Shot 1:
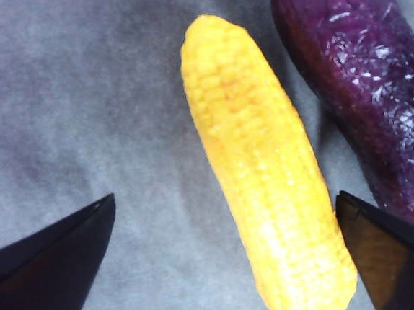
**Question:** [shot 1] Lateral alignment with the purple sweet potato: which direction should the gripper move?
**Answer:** right

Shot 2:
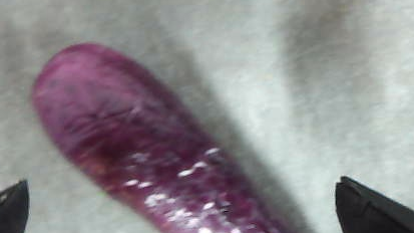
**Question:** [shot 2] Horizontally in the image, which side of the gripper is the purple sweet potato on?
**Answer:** left

